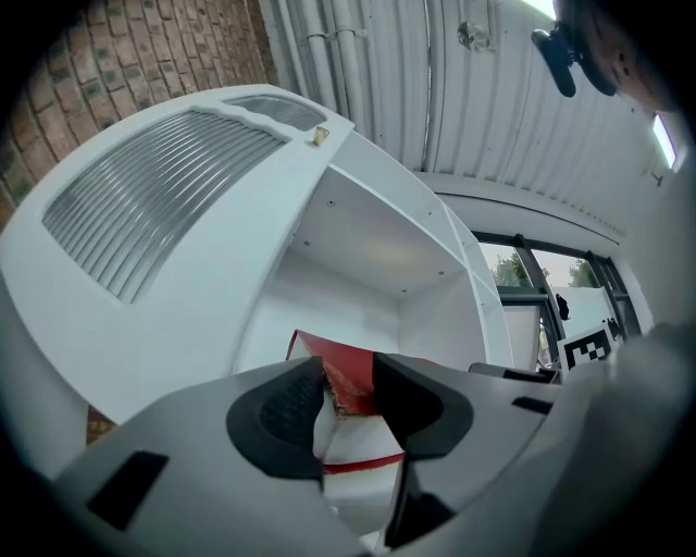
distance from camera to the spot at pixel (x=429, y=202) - 57.0 centimeters
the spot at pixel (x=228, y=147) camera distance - 13.7 centimeters
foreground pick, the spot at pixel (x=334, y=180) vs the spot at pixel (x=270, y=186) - the spot at pixel (x=270, y=186)
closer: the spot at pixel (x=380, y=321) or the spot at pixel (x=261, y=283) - the spot at pixel (x=261, y=283)
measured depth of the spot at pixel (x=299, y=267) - 41.5 centimeters
